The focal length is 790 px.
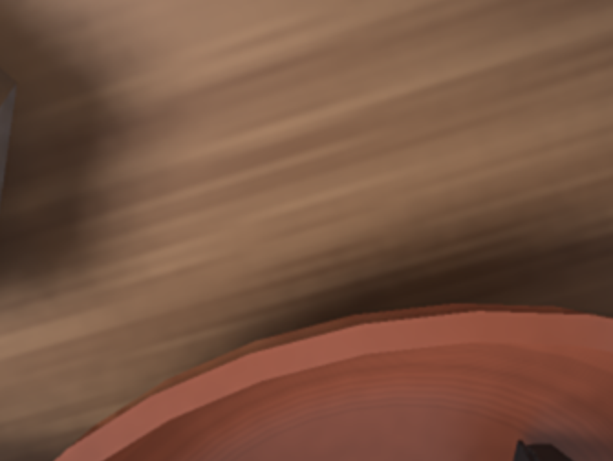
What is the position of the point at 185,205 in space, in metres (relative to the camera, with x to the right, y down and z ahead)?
(-0.013, -0.003, 0.086)

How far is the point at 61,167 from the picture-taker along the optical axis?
0.082 metres

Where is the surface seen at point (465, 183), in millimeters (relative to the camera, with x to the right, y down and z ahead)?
(17, -5, 89)

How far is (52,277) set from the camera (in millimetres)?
87

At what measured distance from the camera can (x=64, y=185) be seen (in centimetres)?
8.3

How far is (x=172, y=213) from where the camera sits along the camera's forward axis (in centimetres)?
8.6

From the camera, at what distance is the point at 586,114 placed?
0.287 feet

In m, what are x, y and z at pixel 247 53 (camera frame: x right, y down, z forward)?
(-0.006, -0.017, 0.080)

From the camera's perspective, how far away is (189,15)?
0.255ft

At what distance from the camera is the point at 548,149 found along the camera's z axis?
89 mm

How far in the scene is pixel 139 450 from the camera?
0.278ft

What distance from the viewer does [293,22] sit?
79 millimetres
